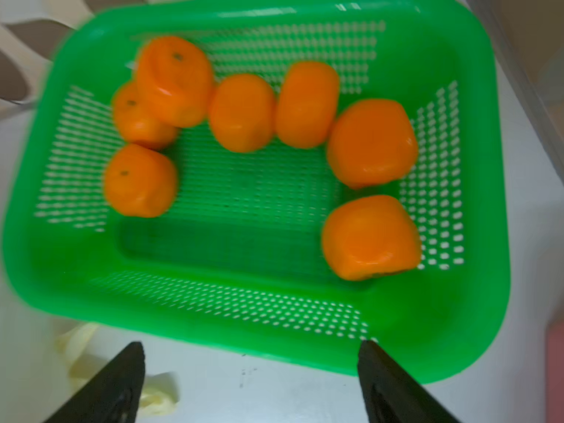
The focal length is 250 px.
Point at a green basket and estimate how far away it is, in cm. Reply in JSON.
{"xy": [252, 299], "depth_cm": 22.5}
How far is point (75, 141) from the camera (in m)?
0.257
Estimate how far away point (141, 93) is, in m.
0.239
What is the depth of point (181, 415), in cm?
25.2
